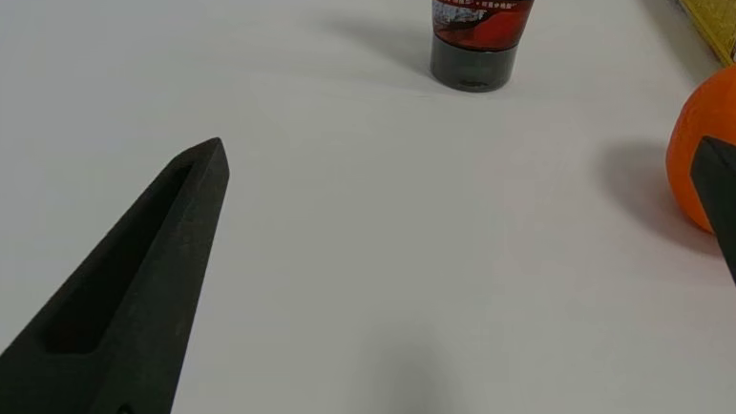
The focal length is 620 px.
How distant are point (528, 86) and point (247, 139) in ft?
0.535

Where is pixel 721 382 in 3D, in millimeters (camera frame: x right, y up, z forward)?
(125, -63, 210)

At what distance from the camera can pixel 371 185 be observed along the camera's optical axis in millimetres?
283

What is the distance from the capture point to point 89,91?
1.093 feet

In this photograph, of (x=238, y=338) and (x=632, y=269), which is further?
(x=632, y=269)

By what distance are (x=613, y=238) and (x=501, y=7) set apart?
132mm

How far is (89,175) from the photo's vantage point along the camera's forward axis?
28.4cm

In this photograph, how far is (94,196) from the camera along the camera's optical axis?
27.3 centimetres

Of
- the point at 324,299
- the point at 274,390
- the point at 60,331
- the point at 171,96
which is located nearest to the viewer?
the point at 60,331

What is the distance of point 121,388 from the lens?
0.253ft

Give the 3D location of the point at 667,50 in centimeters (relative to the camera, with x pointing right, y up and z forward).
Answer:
(20.1, 10.5, 39.1)

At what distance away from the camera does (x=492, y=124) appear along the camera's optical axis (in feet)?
1.057

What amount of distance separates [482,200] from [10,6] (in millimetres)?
326

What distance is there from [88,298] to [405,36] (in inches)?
13.09

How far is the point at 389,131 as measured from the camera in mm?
315

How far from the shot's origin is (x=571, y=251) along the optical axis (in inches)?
10.06

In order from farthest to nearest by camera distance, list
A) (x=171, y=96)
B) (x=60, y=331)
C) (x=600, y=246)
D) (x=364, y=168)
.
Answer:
(x=171, y=96) → (x=364, y=168) → (x=600, y=246) → (x=60, y=331)

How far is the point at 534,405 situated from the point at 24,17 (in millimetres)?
371

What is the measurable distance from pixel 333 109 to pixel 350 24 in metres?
0.100

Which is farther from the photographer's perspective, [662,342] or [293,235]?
[293,235]

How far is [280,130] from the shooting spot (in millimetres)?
312

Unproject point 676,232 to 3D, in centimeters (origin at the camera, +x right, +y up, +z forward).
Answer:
(13.8, -1.1, 26.5)

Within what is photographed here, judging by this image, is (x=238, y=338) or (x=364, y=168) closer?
(x=238, y=338)
